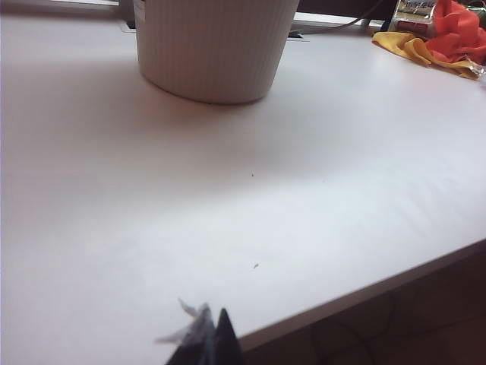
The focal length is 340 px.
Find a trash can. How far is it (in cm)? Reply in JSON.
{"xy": [216, 46], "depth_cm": 38.9}
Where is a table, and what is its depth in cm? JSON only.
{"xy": [228, 191], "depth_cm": 31.5}
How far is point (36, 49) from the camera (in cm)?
46.2
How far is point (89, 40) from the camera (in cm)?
51.8
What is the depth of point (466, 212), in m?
0.36
